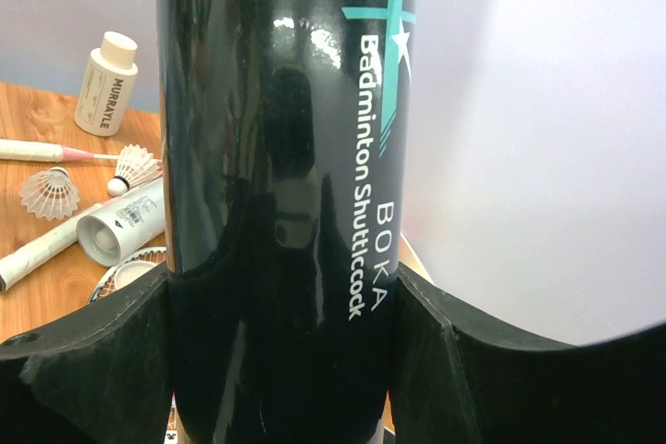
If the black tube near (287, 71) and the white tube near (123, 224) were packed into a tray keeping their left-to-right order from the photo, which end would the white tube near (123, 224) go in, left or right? Left
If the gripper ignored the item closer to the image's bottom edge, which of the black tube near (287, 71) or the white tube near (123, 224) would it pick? The black tube
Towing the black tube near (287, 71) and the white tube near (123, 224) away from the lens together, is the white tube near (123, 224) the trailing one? No
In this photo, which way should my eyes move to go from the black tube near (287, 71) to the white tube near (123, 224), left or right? Left
